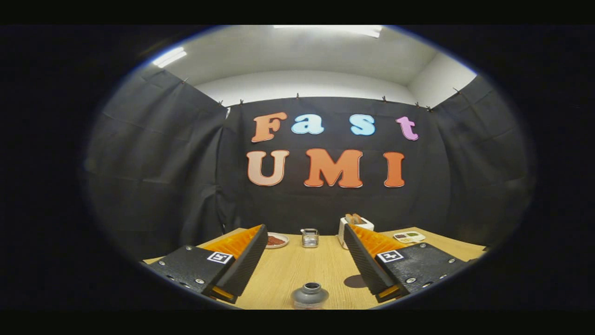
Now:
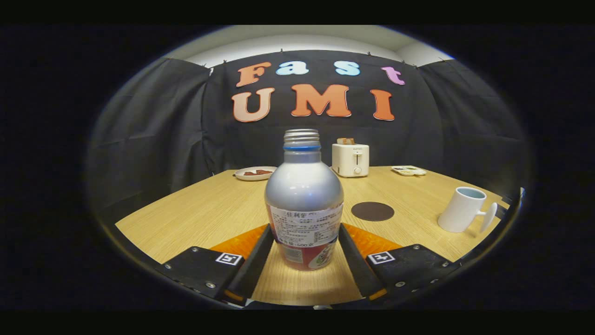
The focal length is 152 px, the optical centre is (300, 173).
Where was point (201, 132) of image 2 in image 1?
[215, 186]
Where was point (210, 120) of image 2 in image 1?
[225, 174]
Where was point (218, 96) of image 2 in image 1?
[234, 147]
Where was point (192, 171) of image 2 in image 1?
[204, 222]
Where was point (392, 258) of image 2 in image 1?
on the gripper
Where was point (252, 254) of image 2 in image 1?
on the gripper
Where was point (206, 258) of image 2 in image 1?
on the gripper
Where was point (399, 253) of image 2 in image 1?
on the gripper
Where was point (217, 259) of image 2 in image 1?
on the gripper
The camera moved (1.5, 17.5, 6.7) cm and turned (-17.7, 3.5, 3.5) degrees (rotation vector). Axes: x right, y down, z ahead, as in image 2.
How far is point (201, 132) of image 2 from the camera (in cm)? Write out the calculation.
In image 1: (215, 186)
Lens distortion: too large to triangulate
Estimated depth ≈ 89.0 cm
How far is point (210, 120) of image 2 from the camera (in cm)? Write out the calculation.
In image 1: (225, 174)
Lens distortion: too large to triangulate
Estimated depth ≈ 88.5 cm
